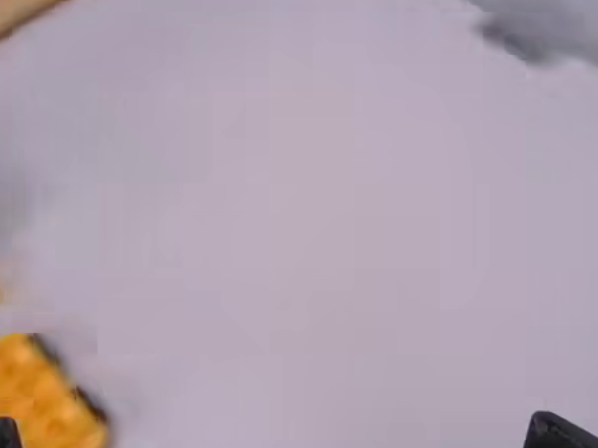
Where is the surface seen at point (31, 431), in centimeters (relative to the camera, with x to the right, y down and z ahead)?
(-14.7, 11.4, 27.4)

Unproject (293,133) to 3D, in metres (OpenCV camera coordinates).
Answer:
(-0.005, -0.068, 0.401)

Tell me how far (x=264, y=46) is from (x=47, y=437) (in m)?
0.341

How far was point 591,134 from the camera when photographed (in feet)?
1.267

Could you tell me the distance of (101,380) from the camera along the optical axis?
0.309 meters

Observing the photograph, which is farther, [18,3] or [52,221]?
[18,3]

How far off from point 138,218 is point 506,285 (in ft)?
0.816

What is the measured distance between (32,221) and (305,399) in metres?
0.236

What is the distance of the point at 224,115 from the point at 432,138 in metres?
0.159

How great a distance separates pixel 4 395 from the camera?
28.3 centimetres

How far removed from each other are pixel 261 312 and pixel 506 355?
14.6 cm

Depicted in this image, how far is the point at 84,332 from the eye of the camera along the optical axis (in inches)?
12.84

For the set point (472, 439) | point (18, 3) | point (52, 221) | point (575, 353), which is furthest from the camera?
point (18, 3)

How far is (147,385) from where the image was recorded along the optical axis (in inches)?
12.04

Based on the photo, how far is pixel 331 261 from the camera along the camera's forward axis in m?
0.343

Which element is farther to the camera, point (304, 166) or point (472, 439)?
point (304, 166)

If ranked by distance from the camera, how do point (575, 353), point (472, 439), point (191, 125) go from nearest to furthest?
point (472, 439)
point (575, 353)
point (191, 125)

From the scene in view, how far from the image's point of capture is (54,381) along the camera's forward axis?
0.284m

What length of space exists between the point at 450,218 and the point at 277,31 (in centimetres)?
22.8

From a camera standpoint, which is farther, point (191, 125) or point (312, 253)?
point (191, 125)

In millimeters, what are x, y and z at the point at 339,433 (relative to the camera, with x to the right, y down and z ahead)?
(22, 117, 286)

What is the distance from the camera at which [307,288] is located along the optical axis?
33.3cm

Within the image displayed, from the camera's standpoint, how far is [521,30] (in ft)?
1.533
